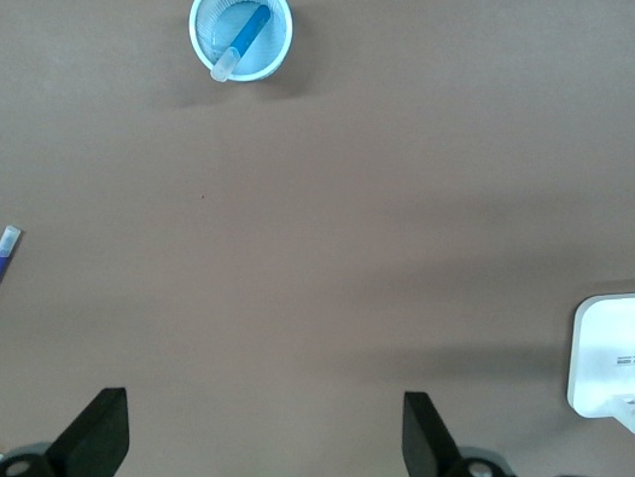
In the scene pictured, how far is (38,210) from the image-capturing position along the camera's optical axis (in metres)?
0.534

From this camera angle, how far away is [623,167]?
0.556 m

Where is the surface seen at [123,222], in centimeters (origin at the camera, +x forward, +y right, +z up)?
(54.3, -22.9, 1.9)

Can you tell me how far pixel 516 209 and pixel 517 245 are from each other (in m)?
0.046

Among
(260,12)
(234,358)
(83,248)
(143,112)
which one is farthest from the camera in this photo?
(234,358)

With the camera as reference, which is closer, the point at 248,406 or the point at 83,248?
the point at 83,248

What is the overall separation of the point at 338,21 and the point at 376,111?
0.104 m

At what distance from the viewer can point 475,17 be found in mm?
503

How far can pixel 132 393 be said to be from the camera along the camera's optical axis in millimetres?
603

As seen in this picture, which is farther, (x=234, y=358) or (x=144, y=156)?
(x=234, y=358)

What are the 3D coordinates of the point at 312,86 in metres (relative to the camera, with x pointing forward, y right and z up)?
(0.513, -0.006, 0.168)

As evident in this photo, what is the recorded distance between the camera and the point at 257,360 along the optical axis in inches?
23.58

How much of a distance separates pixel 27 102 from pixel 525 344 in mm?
667

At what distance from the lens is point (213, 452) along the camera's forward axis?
2.076 feet

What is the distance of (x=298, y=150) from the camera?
531mm

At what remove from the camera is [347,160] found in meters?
0.537

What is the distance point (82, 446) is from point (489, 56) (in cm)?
53.3

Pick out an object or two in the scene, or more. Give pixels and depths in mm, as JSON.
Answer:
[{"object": "blue marker", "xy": [240, 39], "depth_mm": 432}, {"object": "blue cup", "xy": [204, 10], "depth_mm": 417}]
